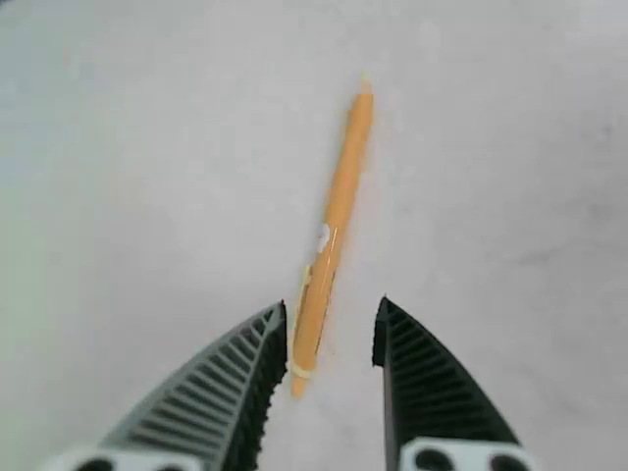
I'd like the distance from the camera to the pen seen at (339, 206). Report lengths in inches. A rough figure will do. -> Measured from the camera, the pen seen at (339, 206) is 8 inches away.
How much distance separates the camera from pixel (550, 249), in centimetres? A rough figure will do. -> The camera is separated from pixel (550, 249) by 18 centimetres.
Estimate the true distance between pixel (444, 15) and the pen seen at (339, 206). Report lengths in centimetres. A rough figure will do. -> Measured point to point, pixel (444, 15) and the pen seen at (339, 206) are 10 centimetres apart.
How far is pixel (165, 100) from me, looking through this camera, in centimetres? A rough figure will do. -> The depth of pixel (165, 100) is 24 centimetres.
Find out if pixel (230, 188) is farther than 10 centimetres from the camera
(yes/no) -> Yes.
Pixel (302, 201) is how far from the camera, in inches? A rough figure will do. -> The estimated depth of pixel (302, 201) from the camera is 8 inches.
